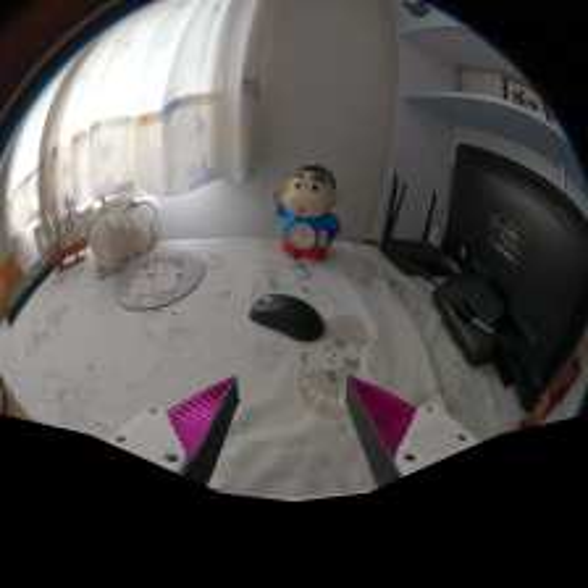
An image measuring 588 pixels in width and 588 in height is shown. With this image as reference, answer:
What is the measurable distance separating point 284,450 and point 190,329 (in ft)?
0.78

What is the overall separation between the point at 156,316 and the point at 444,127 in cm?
108.8

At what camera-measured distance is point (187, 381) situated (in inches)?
10.73

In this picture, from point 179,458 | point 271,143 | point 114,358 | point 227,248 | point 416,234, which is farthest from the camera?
point 416,234

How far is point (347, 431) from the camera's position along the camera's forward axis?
241 mm

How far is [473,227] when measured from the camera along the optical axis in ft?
1.25

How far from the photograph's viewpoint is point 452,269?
551mm

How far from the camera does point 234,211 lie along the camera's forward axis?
0.79 metres

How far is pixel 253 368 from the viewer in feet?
1.00

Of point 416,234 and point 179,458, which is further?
point 416,234

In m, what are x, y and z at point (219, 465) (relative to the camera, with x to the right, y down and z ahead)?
(-0.084, 0.193, 0.190)

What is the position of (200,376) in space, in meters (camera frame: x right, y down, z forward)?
(-0.129, 0.115, 0.283)

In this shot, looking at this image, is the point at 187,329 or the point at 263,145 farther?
the point at 263,145

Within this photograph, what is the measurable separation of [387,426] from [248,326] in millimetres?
302

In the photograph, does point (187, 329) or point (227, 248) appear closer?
point (187, 329)

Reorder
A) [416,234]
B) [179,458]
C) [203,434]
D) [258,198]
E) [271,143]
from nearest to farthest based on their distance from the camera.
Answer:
1. [179,458]
2. [203,434]
3. [271,143]
4. [258,198]
5. [416,234]

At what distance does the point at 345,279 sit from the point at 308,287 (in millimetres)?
93

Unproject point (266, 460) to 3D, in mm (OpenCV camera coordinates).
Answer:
(-31, 188, 205)

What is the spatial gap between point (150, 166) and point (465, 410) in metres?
1.01

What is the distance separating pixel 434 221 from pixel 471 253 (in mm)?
459

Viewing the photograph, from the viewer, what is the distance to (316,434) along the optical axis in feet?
0.78

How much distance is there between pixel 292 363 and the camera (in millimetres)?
320

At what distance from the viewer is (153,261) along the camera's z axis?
0.49m
